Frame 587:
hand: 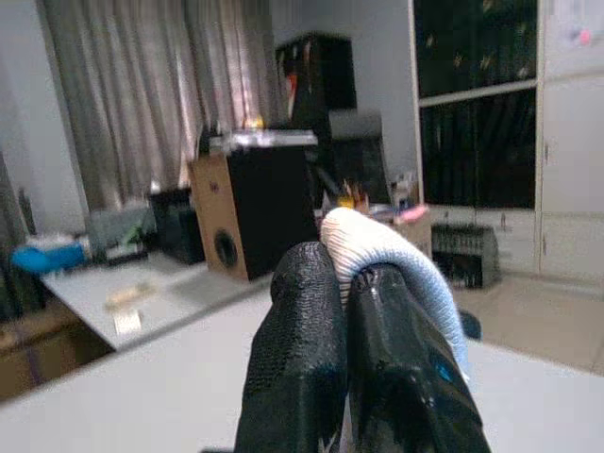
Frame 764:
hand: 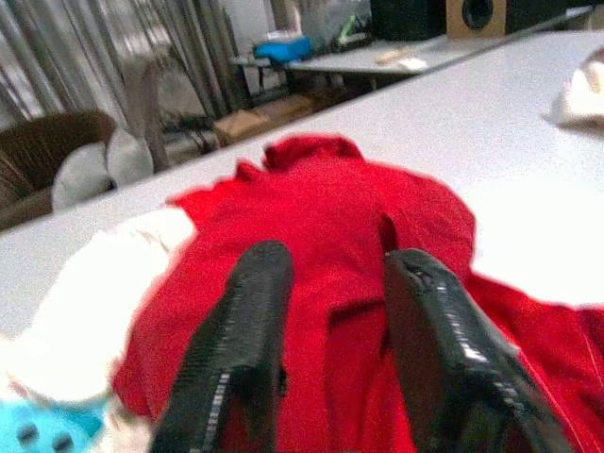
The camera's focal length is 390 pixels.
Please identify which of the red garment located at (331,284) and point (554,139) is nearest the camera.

red garment located at (331,284)

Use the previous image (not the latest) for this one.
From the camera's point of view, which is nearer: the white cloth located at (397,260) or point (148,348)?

white cloth located at (397,260)

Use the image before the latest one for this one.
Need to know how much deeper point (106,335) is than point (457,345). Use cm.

72.8

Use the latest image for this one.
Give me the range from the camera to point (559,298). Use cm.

27.8

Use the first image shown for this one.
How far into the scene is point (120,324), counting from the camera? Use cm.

84.9

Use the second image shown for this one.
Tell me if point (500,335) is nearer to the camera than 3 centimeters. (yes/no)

No.

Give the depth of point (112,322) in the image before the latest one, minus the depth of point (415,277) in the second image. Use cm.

79.3

